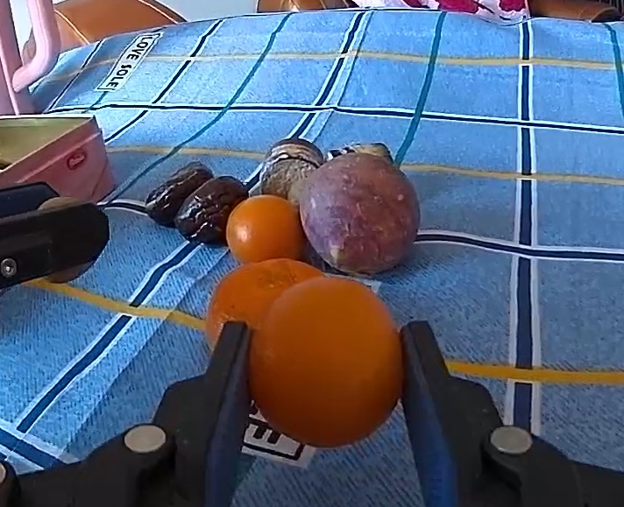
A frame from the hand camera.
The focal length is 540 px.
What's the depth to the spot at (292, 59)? Approximately 0.455 m.
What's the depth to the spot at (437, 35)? Approximately 0.430 m.
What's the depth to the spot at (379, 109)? Approximately 0.382 m.
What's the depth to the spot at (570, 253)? Approximately 0.219 m.
